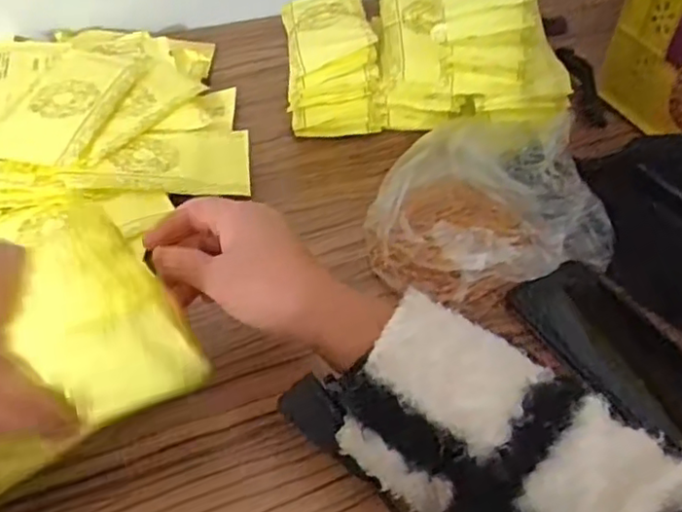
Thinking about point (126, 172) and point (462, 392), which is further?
point (126, 172)

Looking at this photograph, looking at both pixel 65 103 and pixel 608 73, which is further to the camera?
pixel 608 73

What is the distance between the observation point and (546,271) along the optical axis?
0.47 m

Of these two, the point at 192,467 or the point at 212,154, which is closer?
the point at 192,467

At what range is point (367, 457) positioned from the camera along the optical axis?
342 millimetres

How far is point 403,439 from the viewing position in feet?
1.07

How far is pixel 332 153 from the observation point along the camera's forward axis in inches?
25.50

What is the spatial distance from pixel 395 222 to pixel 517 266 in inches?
4.08

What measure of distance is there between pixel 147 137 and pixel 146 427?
28.3cm

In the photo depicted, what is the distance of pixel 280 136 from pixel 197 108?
8.7 centimetres

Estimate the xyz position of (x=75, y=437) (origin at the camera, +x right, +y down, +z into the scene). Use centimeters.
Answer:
(-15.1, 10.3, 36.2)

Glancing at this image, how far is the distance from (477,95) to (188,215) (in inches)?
12.38

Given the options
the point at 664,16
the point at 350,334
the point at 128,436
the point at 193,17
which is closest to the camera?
the point at 350,334

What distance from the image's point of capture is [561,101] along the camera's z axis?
1.938 ft

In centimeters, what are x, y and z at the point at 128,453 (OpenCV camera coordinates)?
(-13.2, 12.3, 39.5)

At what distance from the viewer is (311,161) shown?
2.099 ft

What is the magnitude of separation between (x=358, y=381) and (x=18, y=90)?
460 mm

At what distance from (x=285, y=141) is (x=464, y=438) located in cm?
39.8

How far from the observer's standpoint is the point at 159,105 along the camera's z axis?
596 mm

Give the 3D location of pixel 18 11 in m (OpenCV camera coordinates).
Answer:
(-0.646, -0.491, 1.274)

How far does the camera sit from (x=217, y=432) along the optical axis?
0.41m

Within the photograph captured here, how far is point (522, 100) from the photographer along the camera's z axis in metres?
0.59

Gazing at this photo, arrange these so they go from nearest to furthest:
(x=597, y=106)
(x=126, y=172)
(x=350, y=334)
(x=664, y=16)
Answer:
(x=350, y=334)
(x=126, y=172)
(x=664, y=16)
(x=597, y=106)
